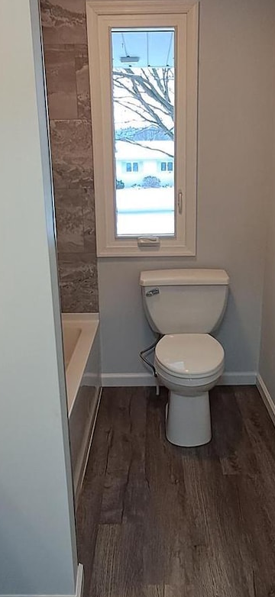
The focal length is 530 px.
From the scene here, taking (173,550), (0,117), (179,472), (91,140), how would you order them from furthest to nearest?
(91,140) → (179,472) → (173,550) → (0,117)

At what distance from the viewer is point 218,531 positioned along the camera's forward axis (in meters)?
1.97

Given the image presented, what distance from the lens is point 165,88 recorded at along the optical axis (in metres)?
2.71

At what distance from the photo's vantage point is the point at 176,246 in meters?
2.91

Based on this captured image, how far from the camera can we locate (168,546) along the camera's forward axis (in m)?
1.90

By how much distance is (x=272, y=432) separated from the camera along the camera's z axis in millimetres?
2640

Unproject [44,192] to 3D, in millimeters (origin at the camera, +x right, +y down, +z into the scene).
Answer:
(-224, -257, 1281)

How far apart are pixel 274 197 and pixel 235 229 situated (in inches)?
11.4

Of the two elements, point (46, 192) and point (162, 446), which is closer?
point (46, 192)

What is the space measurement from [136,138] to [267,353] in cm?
135

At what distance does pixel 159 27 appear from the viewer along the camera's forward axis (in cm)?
262

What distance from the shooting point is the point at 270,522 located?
6.57 feet

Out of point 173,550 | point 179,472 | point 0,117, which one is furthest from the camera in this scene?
point 179,472

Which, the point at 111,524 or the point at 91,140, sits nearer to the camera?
the point at 111,524

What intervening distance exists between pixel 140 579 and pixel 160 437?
902 mm

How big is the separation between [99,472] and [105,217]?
1.32 metres

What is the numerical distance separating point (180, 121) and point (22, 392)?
6.01 ft

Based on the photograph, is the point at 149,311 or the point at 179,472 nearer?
the point at 179,472

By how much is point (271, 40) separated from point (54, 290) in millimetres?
1972

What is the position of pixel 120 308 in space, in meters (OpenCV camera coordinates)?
(-0.10, 0.06, 3.02)

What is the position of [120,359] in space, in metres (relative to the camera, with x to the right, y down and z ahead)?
(-0.10, 0.37, 3.13)

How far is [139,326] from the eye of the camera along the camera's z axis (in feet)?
10.0

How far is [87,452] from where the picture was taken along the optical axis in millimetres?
2497
